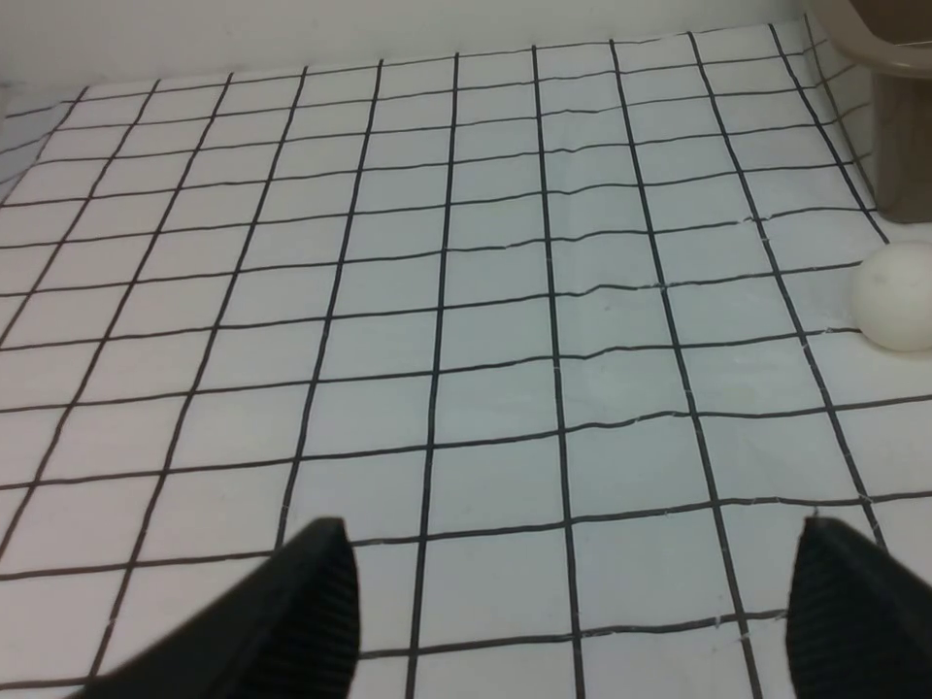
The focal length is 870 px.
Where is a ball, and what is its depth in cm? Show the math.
Position in the image: (908, 297)
Edge pixels: (910, 242), (910, 350)
Apparent span = 350 − 242 = 108 px
Real span ≈ 3.9 cm
Depth = focal length × real span ÷ apparent span = 870 × 3.9 ÷ 108 = 31.4 cm
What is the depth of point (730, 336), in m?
0.341
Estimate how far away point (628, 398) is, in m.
0.320
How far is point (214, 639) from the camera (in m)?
0.084
